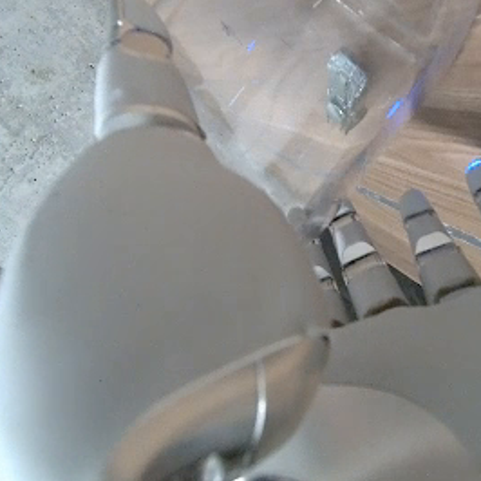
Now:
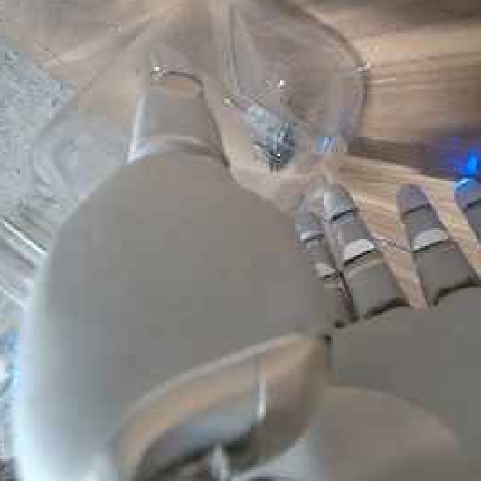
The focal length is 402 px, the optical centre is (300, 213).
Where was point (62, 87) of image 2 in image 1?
hidden
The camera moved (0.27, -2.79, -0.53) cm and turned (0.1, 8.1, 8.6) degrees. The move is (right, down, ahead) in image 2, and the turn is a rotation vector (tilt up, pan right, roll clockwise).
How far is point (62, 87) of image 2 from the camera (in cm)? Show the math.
Same point in image 1: hidden, so can't triangulate
Estimated depth ≈ 74.9 cm
